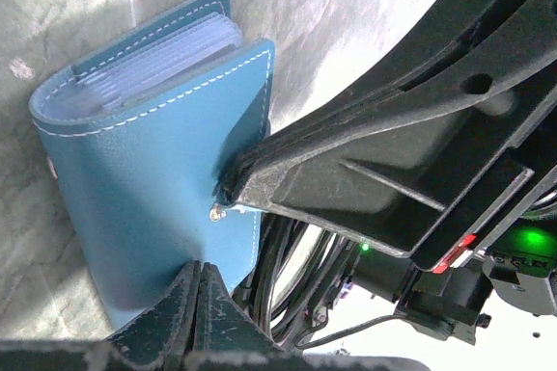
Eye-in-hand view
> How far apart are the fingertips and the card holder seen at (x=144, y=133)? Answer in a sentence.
Distance from the claw tips to the card holder seen at (x=144, y=133) is estimated at 6.3 cm.
